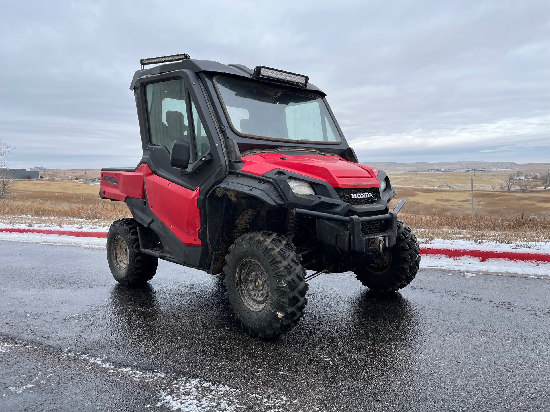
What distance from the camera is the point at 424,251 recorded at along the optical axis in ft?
25.4

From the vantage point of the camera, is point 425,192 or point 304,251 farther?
point 425,192

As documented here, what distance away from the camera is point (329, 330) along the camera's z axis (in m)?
4.15

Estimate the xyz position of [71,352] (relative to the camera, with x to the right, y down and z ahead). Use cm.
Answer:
(-170, 123, 364)

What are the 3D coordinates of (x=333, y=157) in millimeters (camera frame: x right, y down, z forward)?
(658, -545, 4879)

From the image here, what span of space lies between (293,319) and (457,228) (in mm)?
10743

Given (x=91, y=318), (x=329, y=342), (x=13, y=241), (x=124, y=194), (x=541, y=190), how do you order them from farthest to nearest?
1. (x=541, y=190)
2. (x=13, y=241)
3. (x=124, y=194)
4. (x=91, y=318)
5. (x=329, y=342)

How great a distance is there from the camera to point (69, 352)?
3.63m

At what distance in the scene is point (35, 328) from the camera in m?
4.22

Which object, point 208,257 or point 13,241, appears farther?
point 13,241

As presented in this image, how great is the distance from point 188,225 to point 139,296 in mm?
1475

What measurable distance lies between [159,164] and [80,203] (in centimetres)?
2782

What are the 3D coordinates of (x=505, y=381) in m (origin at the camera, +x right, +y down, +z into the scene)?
(1.64, 1.25, 3.10)

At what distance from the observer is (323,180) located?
12.9ft

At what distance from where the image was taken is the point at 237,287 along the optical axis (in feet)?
13.6

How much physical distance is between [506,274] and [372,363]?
3.75m

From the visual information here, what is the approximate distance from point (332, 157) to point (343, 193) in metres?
0.98

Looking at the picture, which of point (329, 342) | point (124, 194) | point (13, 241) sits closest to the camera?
point (329, 342)

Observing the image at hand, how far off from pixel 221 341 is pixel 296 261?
3.30 ft

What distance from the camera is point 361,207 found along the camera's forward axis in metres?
3.99

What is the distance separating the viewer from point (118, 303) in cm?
507

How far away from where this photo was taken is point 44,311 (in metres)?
4.79

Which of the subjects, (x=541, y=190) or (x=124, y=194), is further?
(x=541, y=190)
